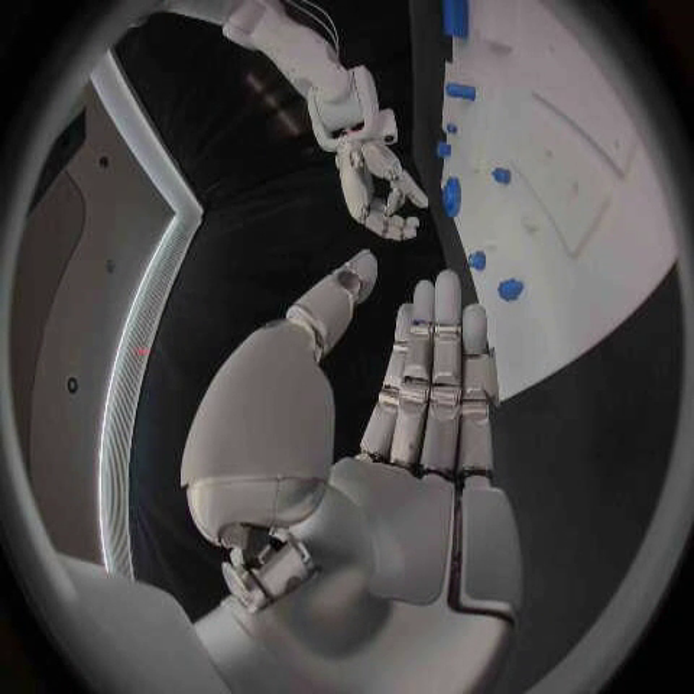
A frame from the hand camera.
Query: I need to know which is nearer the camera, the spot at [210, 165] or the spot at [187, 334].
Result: spot at [187, 334]
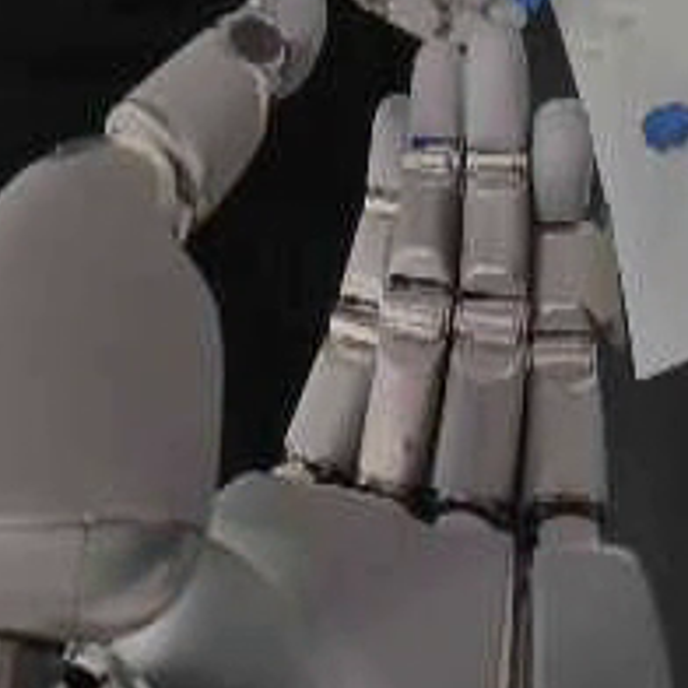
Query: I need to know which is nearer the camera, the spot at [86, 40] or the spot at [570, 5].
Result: spot at [570, 5]
